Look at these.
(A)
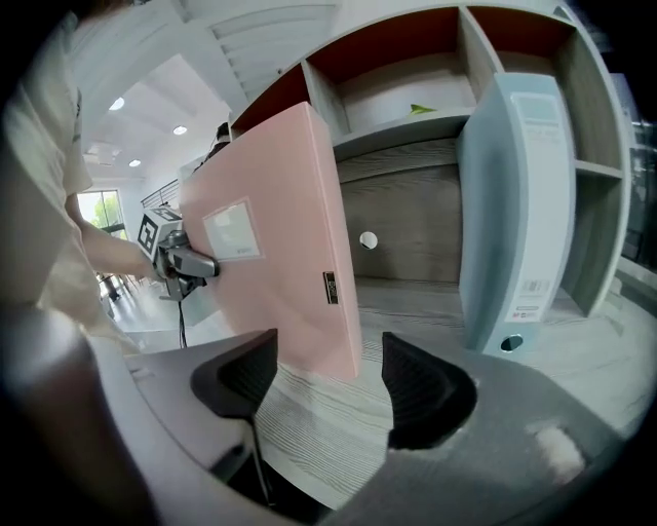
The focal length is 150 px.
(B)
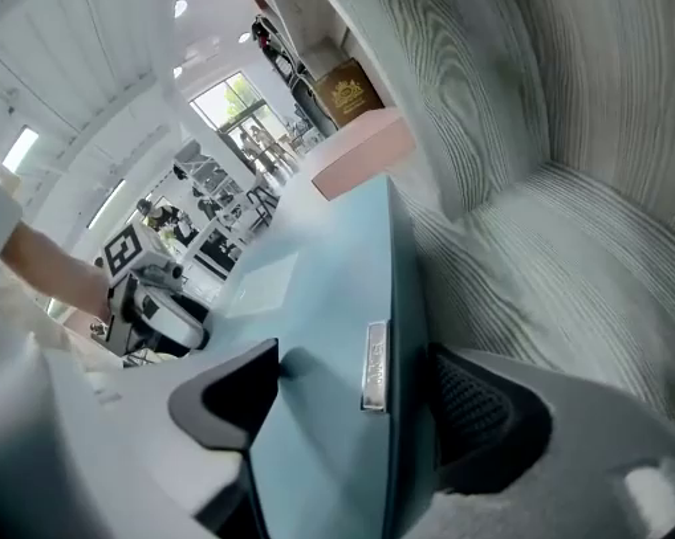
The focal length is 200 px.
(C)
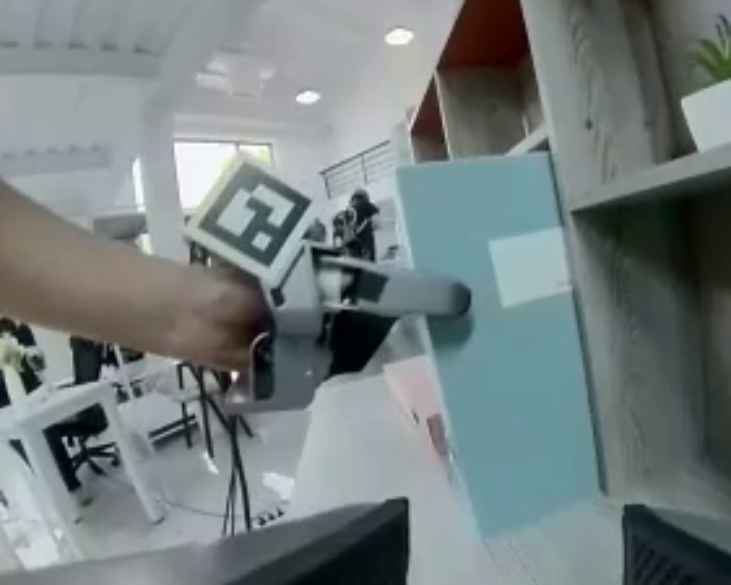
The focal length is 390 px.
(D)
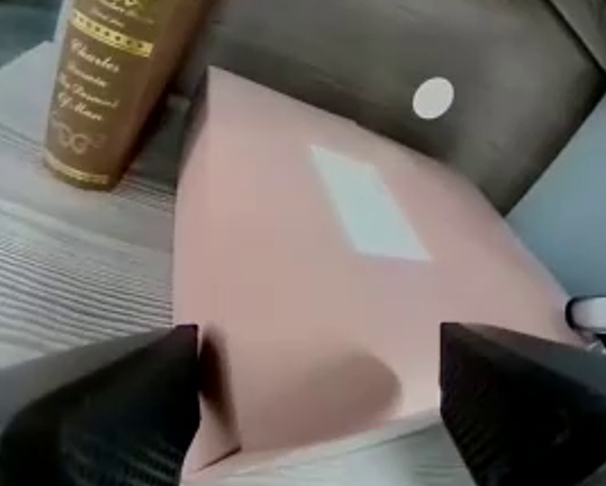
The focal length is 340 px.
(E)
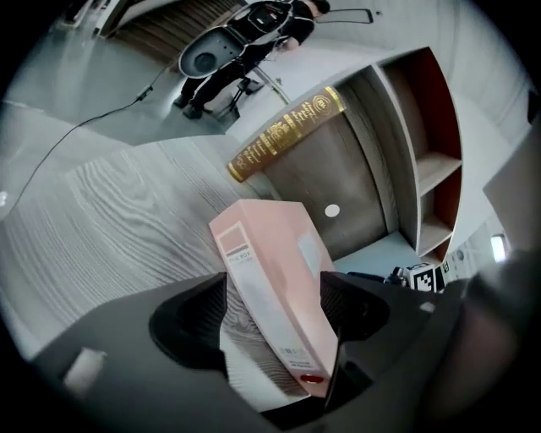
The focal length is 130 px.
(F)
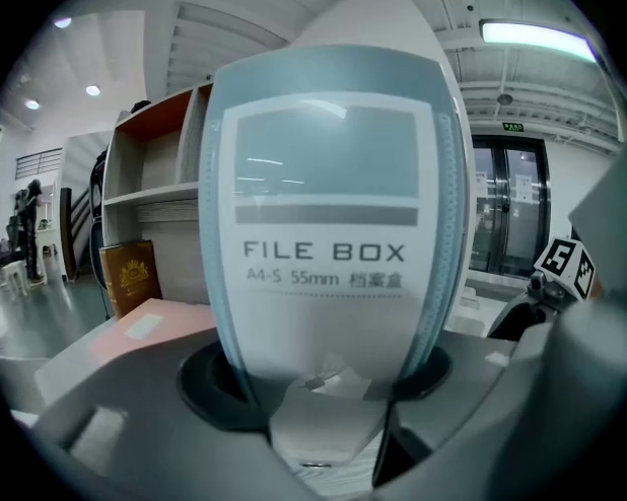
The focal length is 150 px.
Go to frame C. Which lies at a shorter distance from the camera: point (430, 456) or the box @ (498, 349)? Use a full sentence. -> Of point (430, 456) and the box @ (498, 349), the lower depth value goes to the box @ (498, 349).
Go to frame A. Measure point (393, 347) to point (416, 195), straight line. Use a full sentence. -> A straight line from point (393, 347) to point (416, 195) would be 34.6 cm long.
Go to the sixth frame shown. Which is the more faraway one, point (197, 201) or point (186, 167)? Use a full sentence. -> Out of point (197, 201) and point (186, 167), the one further from the camera is point (197, 201).
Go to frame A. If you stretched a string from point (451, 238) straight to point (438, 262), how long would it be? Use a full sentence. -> Measured in 3D, the distance from point (451, 238) to point (438, 262) is 6.7 cm.
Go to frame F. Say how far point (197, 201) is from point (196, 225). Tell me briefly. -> Straight-line distance, point (197, 201) to point (196, 225): 6.6 cm.
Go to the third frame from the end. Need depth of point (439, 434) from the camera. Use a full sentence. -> The image puts point (439, 434) at a depth of 17.7 cm.
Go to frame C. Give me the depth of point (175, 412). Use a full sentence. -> The range from the camera to point (175, 412) is 332.5 cm.
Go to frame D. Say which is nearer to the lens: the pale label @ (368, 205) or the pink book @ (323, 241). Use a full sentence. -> Looking at the pale label @ (368, 205) and the pink book @ (323, 241), what sits nearer the lens is the pink book.
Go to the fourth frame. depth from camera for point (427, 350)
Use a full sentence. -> Point (427, 350) is at a depth of 11.8 cm.
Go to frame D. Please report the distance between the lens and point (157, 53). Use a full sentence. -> The depth of point (157, 53) is 13.4 cm.
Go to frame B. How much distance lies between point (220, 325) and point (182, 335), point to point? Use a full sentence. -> The Euclidean distance from point (220, 325) to point (182, 335) measures 4.2 cm.
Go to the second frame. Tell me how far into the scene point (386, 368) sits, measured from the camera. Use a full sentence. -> Point (386, 368) lies at roughly 8.1 cm from the camera.
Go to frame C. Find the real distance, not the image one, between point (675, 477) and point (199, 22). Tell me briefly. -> Straight-line distance, point (675, 477) to point (199, 22): 316.3 cm.
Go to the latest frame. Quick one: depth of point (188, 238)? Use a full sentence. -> The z-distance from the camera to point (188, 238) is 34.8 cm.
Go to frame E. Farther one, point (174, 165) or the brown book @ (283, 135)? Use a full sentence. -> Between point (174, 165) and the brown book @ (283, 135), the more distant from the lens is the brown book @ (283, 135).
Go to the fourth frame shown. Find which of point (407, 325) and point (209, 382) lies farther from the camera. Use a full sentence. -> Between point (407, 325) and point (209, 382), the one lying at greater depth is point (407, 325).
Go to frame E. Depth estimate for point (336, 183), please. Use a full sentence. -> The image puts point (336, 183) at a depth of 36.5 cm.
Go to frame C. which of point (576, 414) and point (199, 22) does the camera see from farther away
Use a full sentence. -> Between point (576, 414) and point (199, 22), the greater distance from the camera belongs to point (199, 22).
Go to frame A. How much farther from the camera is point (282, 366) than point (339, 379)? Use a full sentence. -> The distance from the camera to point (282, 366) exceeds that to point (339, 379) by 3.4 cm.
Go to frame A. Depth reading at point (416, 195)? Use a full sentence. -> The image puts point (416, 195) at a depth of 31.1 cm.
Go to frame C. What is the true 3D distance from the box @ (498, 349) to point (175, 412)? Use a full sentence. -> A string stretched from the box @ (498, 349) to point (175, 412) would measure 360.5 cm.
